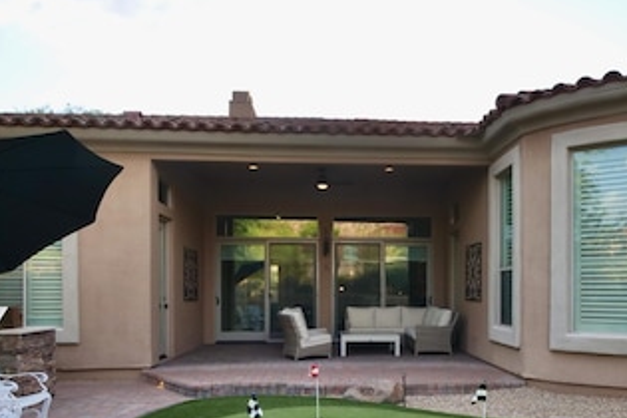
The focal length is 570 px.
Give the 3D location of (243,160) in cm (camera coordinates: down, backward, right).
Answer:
(-74, -969, -110)

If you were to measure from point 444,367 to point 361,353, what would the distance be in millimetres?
2794

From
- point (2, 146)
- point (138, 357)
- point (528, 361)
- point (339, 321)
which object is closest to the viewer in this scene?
point (2, 146)

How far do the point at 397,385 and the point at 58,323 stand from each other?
5.59 m

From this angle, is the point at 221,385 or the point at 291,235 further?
the point at 291,235

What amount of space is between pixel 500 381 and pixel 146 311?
5.55 meters

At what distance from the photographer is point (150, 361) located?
9.04 m

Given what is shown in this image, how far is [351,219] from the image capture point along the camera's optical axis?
13493 millimetres

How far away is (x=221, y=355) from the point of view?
1082 centimetres

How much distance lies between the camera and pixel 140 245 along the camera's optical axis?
30.4 ft

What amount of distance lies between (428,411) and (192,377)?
12.4ft

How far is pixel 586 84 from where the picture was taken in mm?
7019

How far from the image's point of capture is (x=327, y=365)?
936 centimetres

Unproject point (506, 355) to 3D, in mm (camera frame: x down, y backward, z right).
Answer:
(2262, -8254, 2993)

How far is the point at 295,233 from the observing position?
13668 millimetres

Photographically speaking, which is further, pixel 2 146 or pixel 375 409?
pixel 375 409

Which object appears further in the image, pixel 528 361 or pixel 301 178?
pixel 301 178

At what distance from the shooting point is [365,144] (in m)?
9.41

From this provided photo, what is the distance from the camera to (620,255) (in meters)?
6.86

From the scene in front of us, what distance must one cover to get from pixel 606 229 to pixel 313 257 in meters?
7.64

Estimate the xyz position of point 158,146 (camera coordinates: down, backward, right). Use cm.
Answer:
(-92, -948, -240)

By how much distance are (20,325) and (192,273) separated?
4608 millimetres

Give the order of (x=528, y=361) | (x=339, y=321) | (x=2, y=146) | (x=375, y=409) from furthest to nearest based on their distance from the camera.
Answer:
1. (x=339, y=321)
2. (x=528, y=361)
3. (x=375, y=409)
4. (x=2, y=146)
